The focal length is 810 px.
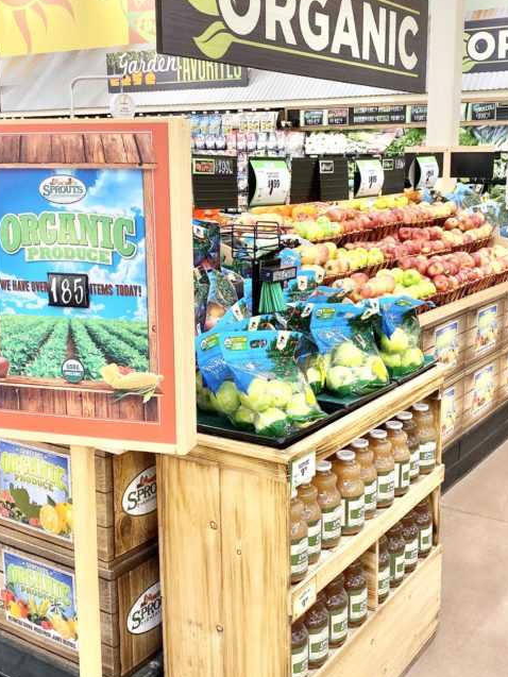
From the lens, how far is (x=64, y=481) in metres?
2.24

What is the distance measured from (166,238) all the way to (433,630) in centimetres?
192

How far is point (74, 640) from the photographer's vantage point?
7.54 ft

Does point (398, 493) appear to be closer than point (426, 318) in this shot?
Yes

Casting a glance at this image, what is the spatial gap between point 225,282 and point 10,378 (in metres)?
1.01

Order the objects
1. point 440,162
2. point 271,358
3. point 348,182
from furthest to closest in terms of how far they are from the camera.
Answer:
point 440,162 → point 348,182 → point 271,358

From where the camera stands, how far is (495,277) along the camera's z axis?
15.6 feet

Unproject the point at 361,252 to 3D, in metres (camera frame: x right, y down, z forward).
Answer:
(0.56, -0.44, 4.17)

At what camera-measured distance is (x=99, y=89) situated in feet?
45.4

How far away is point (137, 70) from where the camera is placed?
12858 mm

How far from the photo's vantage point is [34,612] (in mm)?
2397

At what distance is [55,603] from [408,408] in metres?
1.24

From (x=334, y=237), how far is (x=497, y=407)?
57.5 inches

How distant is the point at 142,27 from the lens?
12538 mm

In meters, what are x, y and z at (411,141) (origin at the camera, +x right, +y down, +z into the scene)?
(1.98, -2.46, 10.08)

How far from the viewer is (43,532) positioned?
232cm

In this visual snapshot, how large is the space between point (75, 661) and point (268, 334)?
110cm

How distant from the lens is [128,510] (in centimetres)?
216

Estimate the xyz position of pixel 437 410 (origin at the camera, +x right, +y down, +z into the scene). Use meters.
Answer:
(0.61, 0.24, 2.66)

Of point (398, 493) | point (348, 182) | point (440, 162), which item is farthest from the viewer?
point (440, 162)

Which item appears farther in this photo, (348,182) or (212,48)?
(348,182)

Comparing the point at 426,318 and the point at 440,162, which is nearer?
the point at 426,318

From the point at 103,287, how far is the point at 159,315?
12cm
